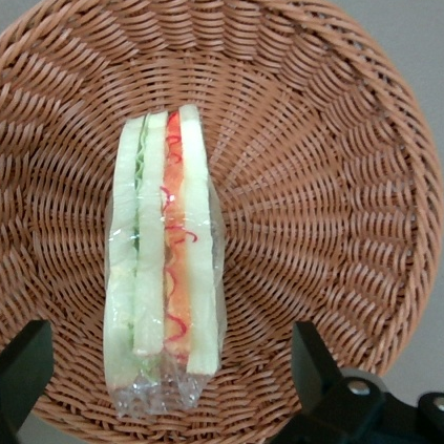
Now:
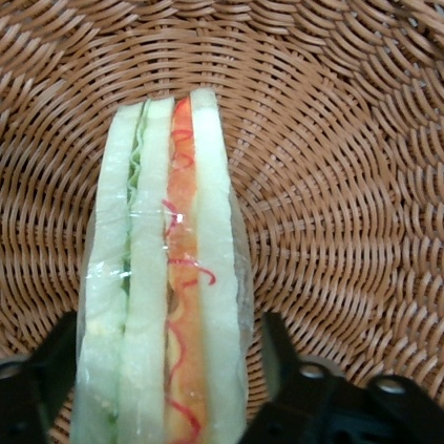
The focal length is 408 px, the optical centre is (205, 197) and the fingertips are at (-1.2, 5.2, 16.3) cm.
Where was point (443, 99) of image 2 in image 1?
[365, 107]
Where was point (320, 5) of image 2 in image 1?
[273, 40]
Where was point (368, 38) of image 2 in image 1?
[310, 63]
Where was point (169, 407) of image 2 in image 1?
[166, 317]
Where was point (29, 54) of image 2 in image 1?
[59, 82]
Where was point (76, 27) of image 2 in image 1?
[92, 61]
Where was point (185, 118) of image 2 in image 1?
[175, 127]
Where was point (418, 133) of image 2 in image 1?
[353, 132]
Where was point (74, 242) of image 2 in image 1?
[94, 224]
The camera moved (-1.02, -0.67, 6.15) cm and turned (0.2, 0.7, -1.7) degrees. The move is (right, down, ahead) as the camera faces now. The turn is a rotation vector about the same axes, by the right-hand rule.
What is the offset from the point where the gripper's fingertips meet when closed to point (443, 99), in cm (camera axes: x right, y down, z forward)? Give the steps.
Same point in image 1: (365, 107)
Lens distortion: small
With the camera's turn undone = (365, 107) rotated by (-0.2, -0.7, 1.7) degrees = (362, 114)
Disparity in x = 362 - 443 = -81 px
Pixels from centre = 362 - 205 = 157 px
Depth = (focal length * move right - pixels from centre * move ahead) / disparity = (408 * (-1.02) - 157 * 6.15) / (-81) = (-416.16 - 965.55) / (-81) = -1381.71 / (-81) = 17.1 cm
Right of the camera = (x - centre x) * depth / focal length = (443 - 205) * 17.1 / 408 = 10.0 cm
Down from the camera = (y - centre y) * depth / focal length = (99 - 197) * 17.1 / 408 = -4.1 cm
Offset = (right, down, depth) - fingertips = (10.0, -4.1, 17.1) - (-1.2, 5.2, 16.3) = (11.2, -9.3, 0.8) cm
Between the fingers? no
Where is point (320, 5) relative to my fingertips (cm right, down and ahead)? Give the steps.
Same point in image 1: (273, 40)
Lens distortion: small
With the camera's turn undone = (273, 40) rotated by (-0.2, -0.7, 1.7) degrees = (272, 44)
Disparity in x = 272 - 320 = -48 px
Pixels from centre = 272 - 205 = 67 px
Depth = (focal length * move right - pixels from centre * move ahead) / disparity = (408 * (-1.02) - 67 * 6.15) / (-48) = (-416.16 - 412.05) / (-48) = -828.21 / (-48) = 17.3 cm
Right of the camera = (x - centre x) * depth / focal length = (320 - 205) * 17.3 / 408 = 4.9 cm
Down from the camera = (y - centre y) * depth / focal length = (5 - 197) * 17.3 / 408 = -8.1 cm
Offset = (right, down, depth) - fingertips = (4.9, -8.1, 17.3) - (-1.2, 5.2, 16.3) = (6.1, -13.3, 1.0) cm
Between the fingers? no
